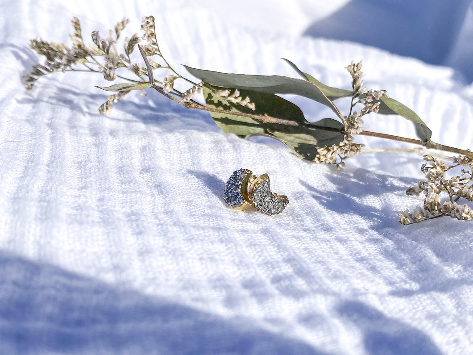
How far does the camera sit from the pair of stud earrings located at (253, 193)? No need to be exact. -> 23 cm
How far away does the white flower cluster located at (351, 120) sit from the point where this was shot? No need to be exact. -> 24 cm
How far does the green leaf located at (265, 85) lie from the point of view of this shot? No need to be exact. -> 24 cm
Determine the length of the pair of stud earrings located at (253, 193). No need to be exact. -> 2 cm
